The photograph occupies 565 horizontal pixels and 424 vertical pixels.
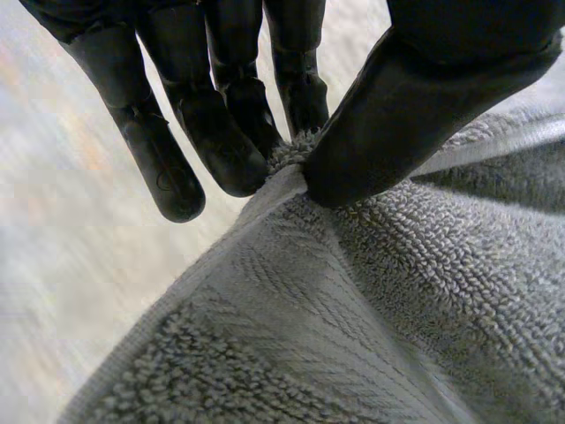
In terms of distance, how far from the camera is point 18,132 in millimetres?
439

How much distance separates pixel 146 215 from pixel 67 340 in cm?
18.5

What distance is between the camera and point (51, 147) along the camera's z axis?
1.473ft

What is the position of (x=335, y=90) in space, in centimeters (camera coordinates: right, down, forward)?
(9.0, -21.2, 59.0)

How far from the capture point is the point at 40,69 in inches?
17.53

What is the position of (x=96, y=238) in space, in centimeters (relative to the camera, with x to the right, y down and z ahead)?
(-24.7, 3.2, 45.6)

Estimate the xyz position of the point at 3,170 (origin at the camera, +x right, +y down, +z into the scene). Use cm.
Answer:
(-35.2, -5.6, 43.3)

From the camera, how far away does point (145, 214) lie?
1.561 ft

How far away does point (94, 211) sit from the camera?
458 mm

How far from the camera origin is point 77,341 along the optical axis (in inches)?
17.32

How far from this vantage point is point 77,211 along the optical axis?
45.3 centimetres

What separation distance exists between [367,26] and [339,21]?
0.06m

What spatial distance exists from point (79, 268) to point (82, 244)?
31 millimetres

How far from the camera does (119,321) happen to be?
0.45 metres

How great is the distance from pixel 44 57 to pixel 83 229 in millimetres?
228

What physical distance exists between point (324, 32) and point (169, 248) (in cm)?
43.8

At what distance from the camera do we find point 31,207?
0.44 metres

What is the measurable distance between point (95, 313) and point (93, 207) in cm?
13.9
